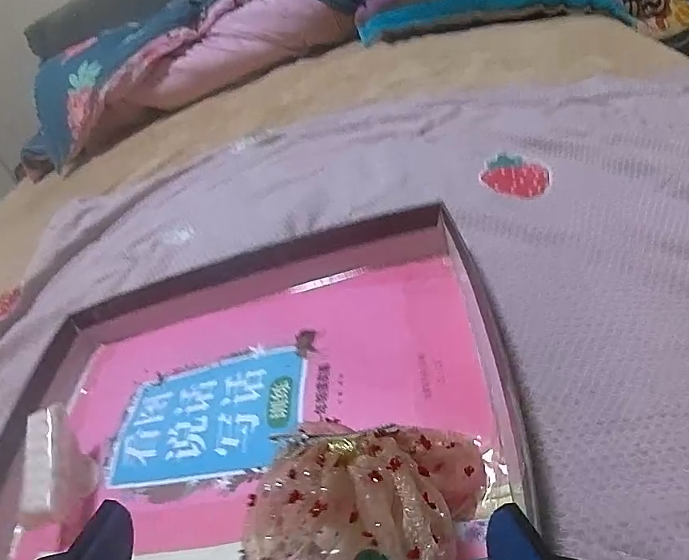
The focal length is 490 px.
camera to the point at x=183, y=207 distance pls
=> It's about 532 mm away.
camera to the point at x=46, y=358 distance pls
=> It's about 324 mm away.
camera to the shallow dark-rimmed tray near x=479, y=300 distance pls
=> It's about 235 mm away.
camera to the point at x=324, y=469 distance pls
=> It's about 149 mm away.
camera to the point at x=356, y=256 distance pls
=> It's about 330 mm away.
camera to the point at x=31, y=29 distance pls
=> It's about 1824 mm away.
